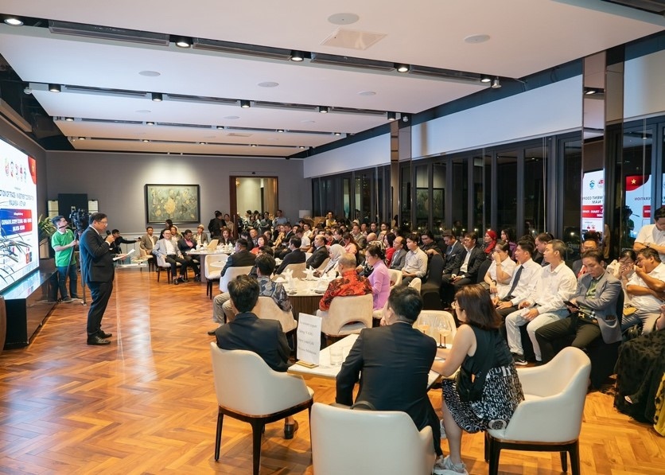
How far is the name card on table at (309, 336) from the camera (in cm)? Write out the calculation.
Edge pixels: (309, 314), (307, 364)
Real size ≈ 30.4 cm
Size in the image = √((309 - 307)² + (364 - 314)²) = 50 px
Focal length ≈ 510 px
Depth = focal length · real size / size in the image = 510 · 30.4 / 50 = 310.1 cm
